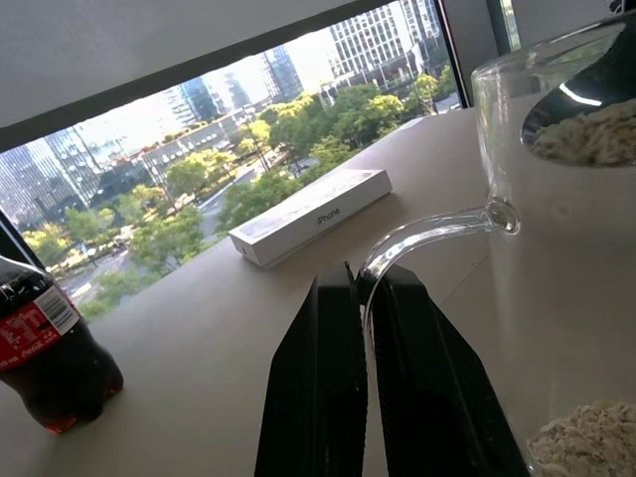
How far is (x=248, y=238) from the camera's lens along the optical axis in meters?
0.423

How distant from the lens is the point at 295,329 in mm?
75

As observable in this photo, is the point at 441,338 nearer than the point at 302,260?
Yes

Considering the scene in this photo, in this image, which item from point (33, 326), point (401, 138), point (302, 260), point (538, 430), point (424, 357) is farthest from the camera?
point (401, 138)

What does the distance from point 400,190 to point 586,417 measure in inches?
13.26

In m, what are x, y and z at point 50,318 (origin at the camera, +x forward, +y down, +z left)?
(0.254, 0.050, 0.178)

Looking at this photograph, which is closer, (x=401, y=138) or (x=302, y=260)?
(x=302, y=260)

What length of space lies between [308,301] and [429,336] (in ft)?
0.079

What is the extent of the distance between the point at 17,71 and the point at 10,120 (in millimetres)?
68

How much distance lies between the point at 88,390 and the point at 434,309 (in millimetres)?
288

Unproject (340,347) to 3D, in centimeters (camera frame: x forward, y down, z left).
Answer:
(6.6, 1.8, -0.3)

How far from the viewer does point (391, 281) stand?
8.1 cm

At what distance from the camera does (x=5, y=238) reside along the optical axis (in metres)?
0.556

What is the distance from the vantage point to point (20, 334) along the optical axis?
247 millimetres

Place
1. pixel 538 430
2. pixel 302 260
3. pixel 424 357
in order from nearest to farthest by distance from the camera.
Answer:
pixel 424 357 → pixel 538 430 → pixel 302 260

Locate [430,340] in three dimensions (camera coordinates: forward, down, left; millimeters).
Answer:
(67, 17, -19)

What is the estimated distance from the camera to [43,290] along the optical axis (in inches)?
10.03

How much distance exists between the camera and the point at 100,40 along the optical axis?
50.7 cm

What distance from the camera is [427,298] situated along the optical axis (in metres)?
0.075

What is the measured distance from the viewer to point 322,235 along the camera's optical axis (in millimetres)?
417

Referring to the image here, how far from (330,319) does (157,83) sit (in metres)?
0.570

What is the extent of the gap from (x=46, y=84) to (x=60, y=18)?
0.289ft

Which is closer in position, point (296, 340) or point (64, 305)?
point (296, 340)
